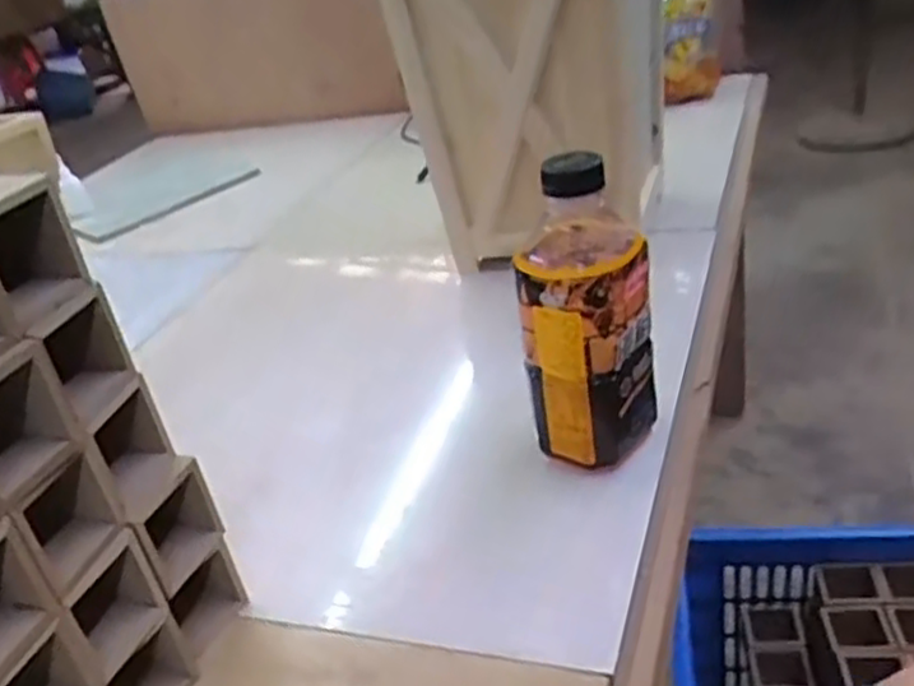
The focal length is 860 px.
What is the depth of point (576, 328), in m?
0.572
